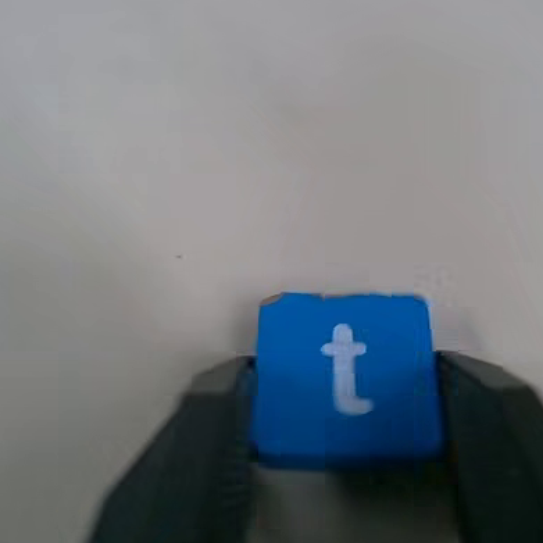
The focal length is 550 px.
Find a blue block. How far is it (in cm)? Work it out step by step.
Pixel: (347, 395)
Edge pixels: (257, 380), (436, 380)
Size in the image = 436 - 257 = 179 px
Actual size ≈ 3.1 cm
Depth = focal length * actual size / size in the image = 550 * 3.1 / 179 = 9.5 cm
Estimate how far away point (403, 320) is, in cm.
10.0
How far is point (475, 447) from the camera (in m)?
0.079
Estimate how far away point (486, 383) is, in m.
0.079
